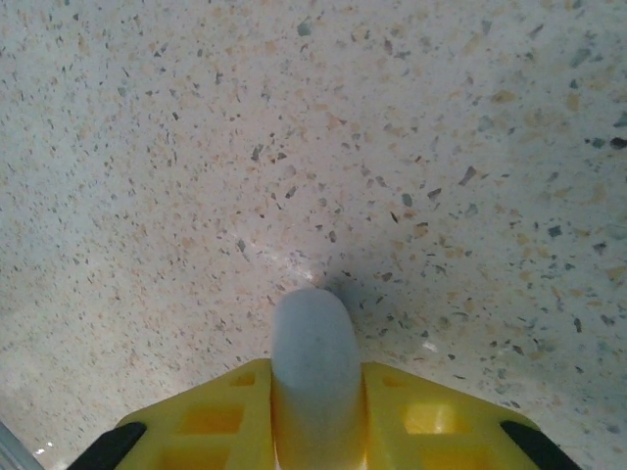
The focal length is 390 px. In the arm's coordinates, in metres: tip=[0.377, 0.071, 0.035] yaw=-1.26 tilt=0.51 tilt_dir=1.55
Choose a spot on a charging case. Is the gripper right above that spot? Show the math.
Charging case: at (313, 362)
Going straight down, the gripper lands at: (360, 331)
Gap right in the image ≈ 0.003 m
Gap up in the image ≈ 0.013 m, after correcting for the viewing angle (in raw pixels, the point is below the landing spot)
Image right, in the arm's axes = (cos(yaw), sin(yaw)) = (cos(-1.26), sin(-1.26)) = (0.306, -0.952)
Image up, in the arm's axes = (-sin(yaw), cos(yaw)) = (0.952, 0.306)
Move = gap right × image right + gap up × image up = 0.003 × (0.306, -0.952) + 0.013 × (0.952, 0.306) = (0.013, 0.001) m
Goal = tip + move = (0.377, 0.071) + (0.013, 0.001) = (0.390, 0.072) m
Length of the move = √(0.013² + 0.001²) = 0.013 m
Lined up (within 0.02 m)? 0.013 < 0.02, so yes
